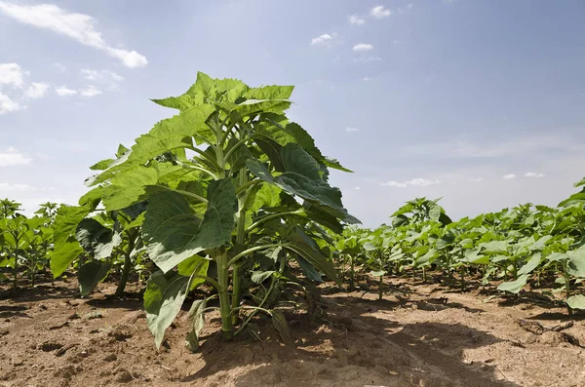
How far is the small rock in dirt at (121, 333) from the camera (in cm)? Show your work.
Endpoints: (107, 332), (132, 335)
Real size ≈ 16.9 cm
Size in pixels = √((132 − 107)² + (335 − 332)²) = 25 px
Focal length ≈ 430 px
Depth = focal length × real size / size in pixels = 430 × 16.9 / 25 = 290.7 cm
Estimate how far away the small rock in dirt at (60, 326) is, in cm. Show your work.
Endpoints: (48, 329), (69, 323)
Real size ≈ 16.8 cm
Size in pixels = √((69 − 48)² + (329 − 323)²) = 22 px
Depth = focal length × real size / size in pixels = 430 × 16.8 / 22 = 328.4 cm
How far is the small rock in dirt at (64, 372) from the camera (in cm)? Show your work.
Endpoints: (54, 376), (77, 369)
Real size ≈ 13.3 cm
Size in pixels = √((77 − 54)² + (376 − 369)²) = 24 px
Depth = focal length × real size / size in pixels = 430 × 13.3 / 24 = 238.3 cm
